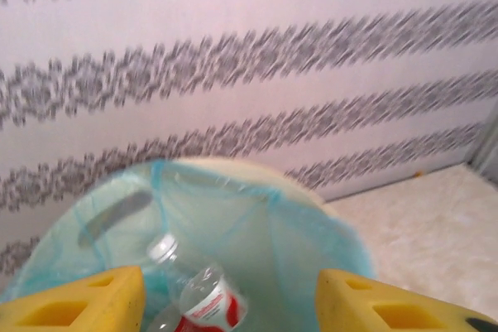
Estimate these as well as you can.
Where does the turquoise liner at (299, 237) sit laterally compared with the fingertips? (Unit: cm)
right by 6.4

Where does the red-labelled bottle at (208, 310) sit laterally compared with the fingertips? (Unit: cm)
left by 2.2

Please tell me the depth of the turquoise liner at (299, 237) as seen from the camera. (Unit: cm)
29.6

How far is it, along the gripper's heading, from the fingertips to the red-labelled bottle at (208, 310)? (Unit: cm)
16.7

